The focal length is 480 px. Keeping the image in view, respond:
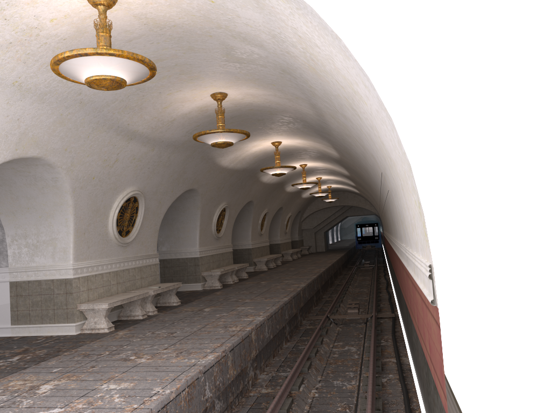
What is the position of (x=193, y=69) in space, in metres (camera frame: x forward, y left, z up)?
(7.09, 1.21, 2.04)

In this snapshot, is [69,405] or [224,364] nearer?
[69,405]

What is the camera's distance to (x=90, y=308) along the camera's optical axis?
829 centimetres

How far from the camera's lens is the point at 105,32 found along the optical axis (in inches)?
188

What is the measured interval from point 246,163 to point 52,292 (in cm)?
742

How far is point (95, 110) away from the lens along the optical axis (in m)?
7.21

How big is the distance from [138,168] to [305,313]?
686 centimetres

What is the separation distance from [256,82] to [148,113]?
207cm

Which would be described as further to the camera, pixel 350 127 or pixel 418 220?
pixel 350 127

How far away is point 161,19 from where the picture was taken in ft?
17.7

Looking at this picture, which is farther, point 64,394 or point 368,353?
point 368,353

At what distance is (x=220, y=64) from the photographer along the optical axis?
686 cm

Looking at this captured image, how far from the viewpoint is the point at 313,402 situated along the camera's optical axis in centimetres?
737

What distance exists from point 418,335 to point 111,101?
545 cm

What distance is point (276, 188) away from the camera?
2066cm

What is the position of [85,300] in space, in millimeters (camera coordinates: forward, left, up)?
(8626, 3429, -1707)

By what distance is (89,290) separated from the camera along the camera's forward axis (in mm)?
8746

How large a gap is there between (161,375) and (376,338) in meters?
6.27

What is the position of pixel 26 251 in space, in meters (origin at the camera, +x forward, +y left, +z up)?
(8.54, 4.45, -0.80)

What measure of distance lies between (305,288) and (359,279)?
11.9 metres

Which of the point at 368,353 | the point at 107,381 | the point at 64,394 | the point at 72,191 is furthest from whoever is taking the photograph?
the point at 368,353

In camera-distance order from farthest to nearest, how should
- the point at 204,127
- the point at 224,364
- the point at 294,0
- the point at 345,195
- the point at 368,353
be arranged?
the point at 345,195
the point at 204,127
the point at 368,353
the point at 224,364
the point at 294,0

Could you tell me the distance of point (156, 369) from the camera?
18.5 ft
